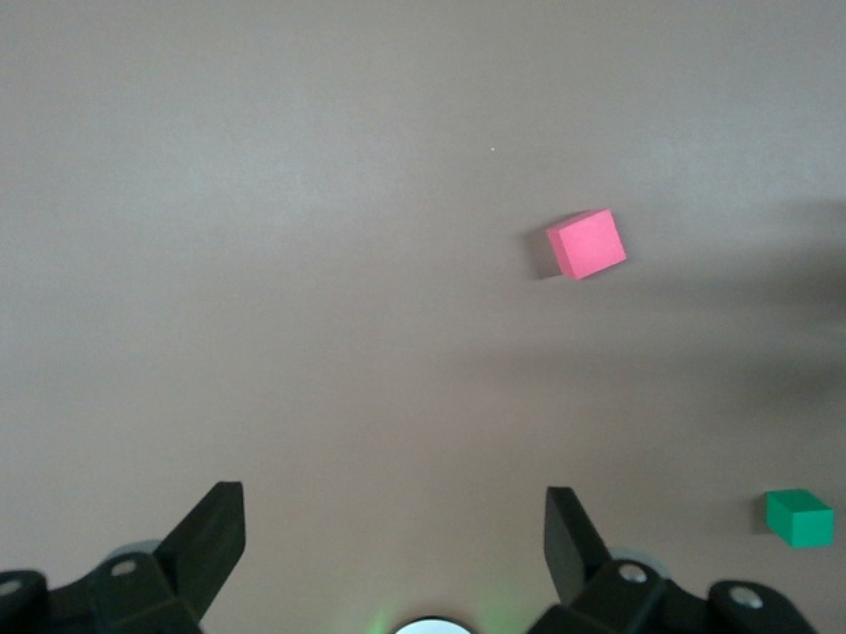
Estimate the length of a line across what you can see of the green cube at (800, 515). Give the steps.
True size: about 7.2 cm
Edges: (800, 489), (800, 547)
Size in pixels = 547 - 489 = 58 px
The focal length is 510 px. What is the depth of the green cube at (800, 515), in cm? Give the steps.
Depth = focal length * true size / size in pixels = 510 * 7.2 / 58 = 63.3 cm
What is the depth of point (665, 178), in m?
0.599
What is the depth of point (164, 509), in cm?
69.0
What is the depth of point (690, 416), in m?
0.656
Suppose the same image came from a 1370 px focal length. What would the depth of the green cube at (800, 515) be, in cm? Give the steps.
Depth = focal length * true size / size in pixels = 1370 * 7.2 / 58 = 170.1 cm
